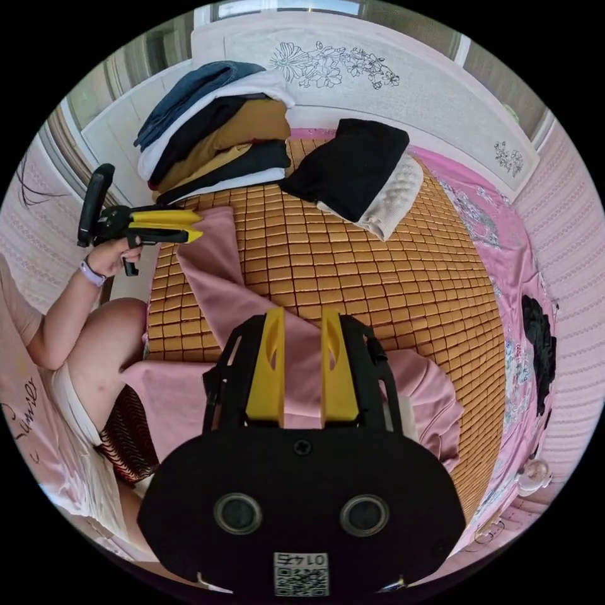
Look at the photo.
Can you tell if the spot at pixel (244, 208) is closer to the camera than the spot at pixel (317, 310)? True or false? False.
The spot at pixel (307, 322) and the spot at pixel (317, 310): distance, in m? 0.026 metres.
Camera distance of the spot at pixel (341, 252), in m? 0.316 metres.
